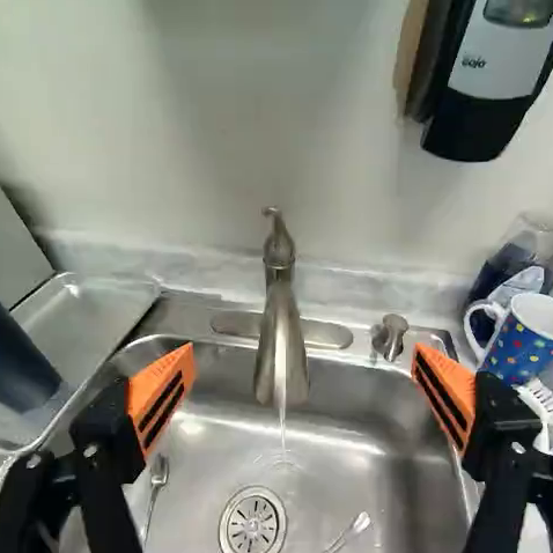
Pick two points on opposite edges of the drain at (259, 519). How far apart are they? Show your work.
Actual span ~ 11.1 cm
Edge pixels: (220, 519), (286, 519)
Apparent span = 286 - 220 = 66 px
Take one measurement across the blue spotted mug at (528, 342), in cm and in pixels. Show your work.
Actual span ~ 11.3 cm
Edge pixels: (520, 294), (534, 376)
Apparent span = sqrt((534 - 520)**2 + (376 - 294)**2) = 83 px
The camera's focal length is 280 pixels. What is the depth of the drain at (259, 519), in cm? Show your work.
Depth = focal length * actual span / apparent span = 280 * 11.1 / 66 = 47.1 cm
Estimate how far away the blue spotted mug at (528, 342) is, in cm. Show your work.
Depth = focal length * actual span / apparent span = 280 * 11.3 / 83 = 38.1 cm
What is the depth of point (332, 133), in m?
0.38
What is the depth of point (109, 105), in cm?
40.0
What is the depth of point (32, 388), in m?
0.36
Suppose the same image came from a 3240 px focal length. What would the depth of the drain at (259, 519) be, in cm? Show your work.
Depth = focal length * actual span / apparent span = 3240 * 11.1 / 66 = 544.9 cm
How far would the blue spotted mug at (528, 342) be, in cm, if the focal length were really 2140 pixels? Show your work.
Depth = focal length * actual span / apparent span = 2140 * 11.3 / 83 = 291.3 cm
